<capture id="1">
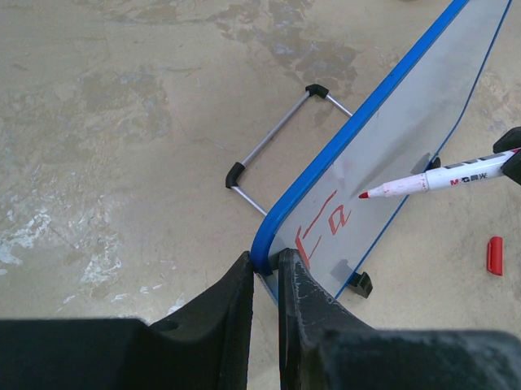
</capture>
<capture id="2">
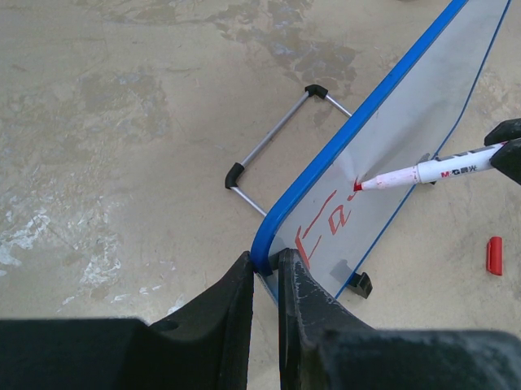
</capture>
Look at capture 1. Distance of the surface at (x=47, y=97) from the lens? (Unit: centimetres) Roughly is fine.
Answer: 33 centimeters
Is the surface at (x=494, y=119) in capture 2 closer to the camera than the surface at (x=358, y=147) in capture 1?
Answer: No
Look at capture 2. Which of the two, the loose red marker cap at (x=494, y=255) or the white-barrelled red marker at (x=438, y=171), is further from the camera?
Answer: The loose red marker cap
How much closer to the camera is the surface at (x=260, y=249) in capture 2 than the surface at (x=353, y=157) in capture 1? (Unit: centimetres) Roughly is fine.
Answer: 3 centimeters
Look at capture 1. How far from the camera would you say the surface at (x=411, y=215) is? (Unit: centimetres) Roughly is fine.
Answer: 36 centimeters
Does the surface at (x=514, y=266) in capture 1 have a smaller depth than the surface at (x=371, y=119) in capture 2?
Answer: No
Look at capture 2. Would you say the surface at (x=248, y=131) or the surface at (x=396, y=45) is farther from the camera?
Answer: The surface at (x=396, y=45)
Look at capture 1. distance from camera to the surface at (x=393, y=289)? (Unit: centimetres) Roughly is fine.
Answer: 33 centimeters
